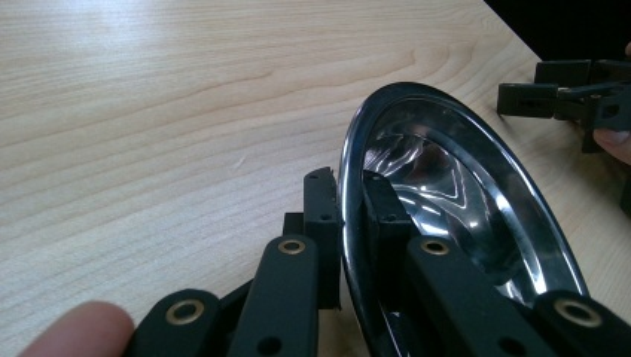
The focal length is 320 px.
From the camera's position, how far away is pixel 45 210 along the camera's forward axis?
0.112m

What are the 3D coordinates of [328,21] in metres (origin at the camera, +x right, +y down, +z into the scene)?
(0.009, -0.115, 0.235)

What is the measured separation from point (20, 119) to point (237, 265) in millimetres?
101

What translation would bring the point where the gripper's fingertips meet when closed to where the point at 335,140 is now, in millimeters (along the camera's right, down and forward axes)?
(1, -29, 67)

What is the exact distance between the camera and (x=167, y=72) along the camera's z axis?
16.0 cm

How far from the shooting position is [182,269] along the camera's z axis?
120 millimetres

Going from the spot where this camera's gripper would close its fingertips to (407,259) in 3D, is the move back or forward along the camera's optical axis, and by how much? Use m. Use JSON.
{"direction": "back", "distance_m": 0.040}

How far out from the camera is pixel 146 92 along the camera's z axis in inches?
5.90

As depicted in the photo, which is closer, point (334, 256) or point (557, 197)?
point (334, 256)

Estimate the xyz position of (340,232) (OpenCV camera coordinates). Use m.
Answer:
(0.006, 0.014, 0.084)

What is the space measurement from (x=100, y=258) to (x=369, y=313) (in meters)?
0.095

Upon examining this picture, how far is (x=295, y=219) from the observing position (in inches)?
3.67

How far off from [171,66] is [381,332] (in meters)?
0.155

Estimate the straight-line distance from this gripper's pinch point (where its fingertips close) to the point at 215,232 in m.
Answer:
0.055

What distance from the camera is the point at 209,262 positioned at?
125 mm

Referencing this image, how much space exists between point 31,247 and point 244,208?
0.073 meters

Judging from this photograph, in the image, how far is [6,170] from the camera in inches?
4.47

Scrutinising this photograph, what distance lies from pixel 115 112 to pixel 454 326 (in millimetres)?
150

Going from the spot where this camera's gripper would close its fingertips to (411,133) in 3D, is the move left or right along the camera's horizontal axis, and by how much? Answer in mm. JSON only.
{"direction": "right", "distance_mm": 42}

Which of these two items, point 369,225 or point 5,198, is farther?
point 5,198

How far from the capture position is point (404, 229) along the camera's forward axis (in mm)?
79

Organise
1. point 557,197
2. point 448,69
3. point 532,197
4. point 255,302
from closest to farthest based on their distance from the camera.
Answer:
1. point 255,302
2. point 532,197
3. point 557,197
4. point 448,69

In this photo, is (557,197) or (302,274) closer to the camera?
(302,274)

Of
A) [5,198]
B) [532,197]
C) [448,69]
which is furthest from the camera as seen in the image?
[448,69]

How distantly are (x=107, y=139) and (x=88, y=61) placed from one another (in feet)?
0.142

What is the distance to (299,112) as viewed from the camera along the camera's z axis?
0.592 ft

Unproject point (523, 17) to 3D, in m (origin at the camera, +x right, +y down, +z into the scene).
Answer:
(0.258, -0.201, 0.398)
